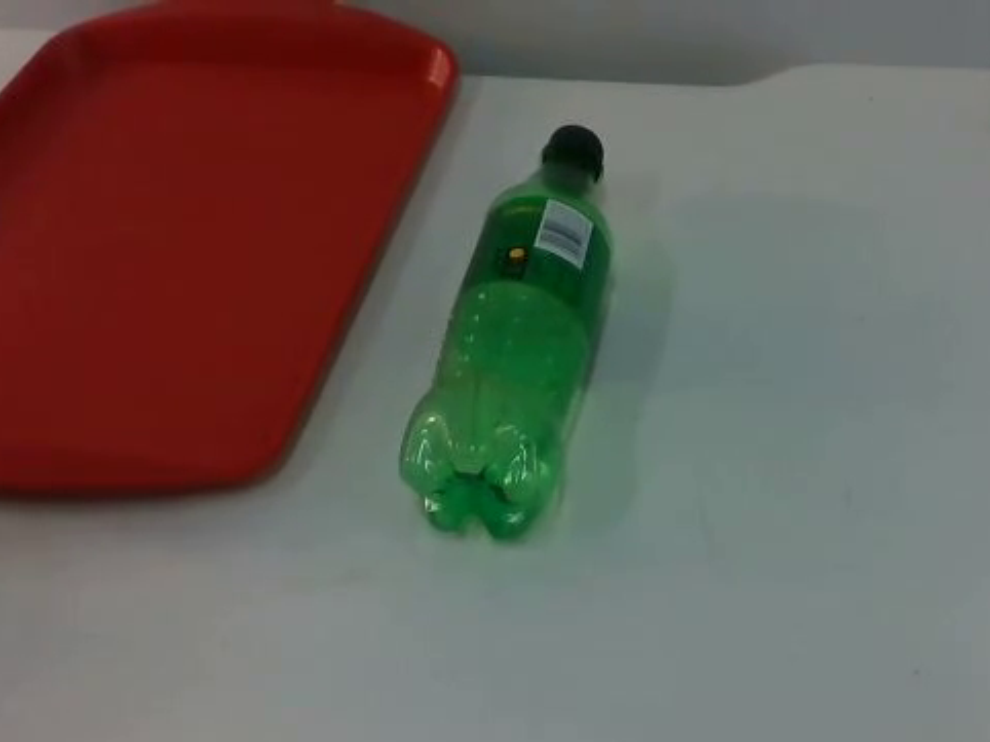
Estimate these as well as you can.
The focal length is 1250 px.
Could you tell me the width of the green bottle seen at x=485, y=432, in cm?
6.1 centimeters
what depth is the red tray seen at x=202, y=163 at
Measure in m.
0.685 meters
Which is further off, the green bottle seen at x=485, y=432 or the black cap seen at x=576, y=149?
the black cap
